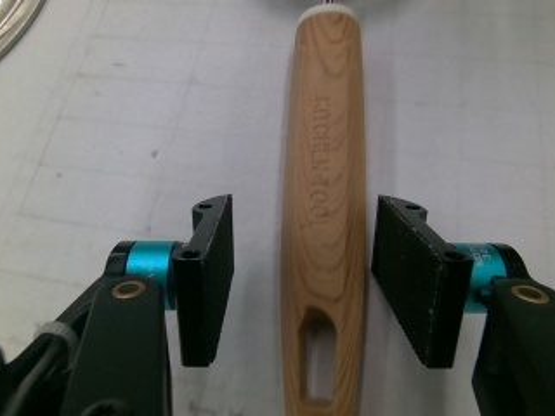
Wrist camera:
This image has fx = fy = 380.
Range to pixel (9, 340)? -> It's roughly 0.114 m from the lens.
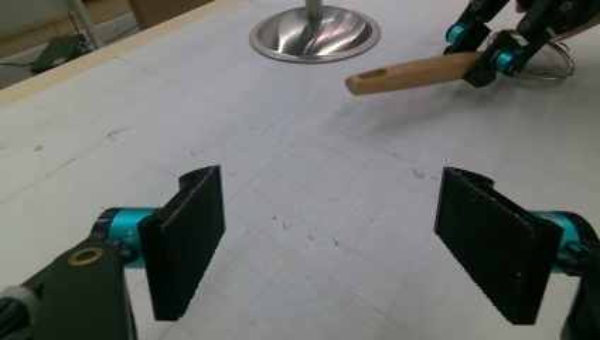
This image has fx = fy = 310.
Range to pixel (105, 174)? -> It's roughly 0.215 m from the lens.
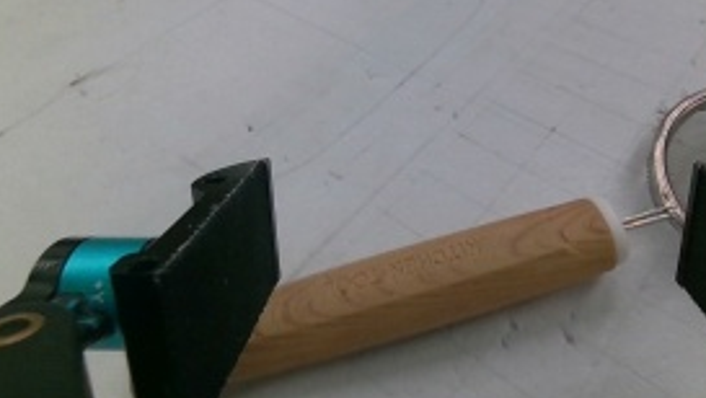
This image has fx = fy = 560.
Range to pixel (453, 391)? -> It's roughly 0.137 m from the lens.
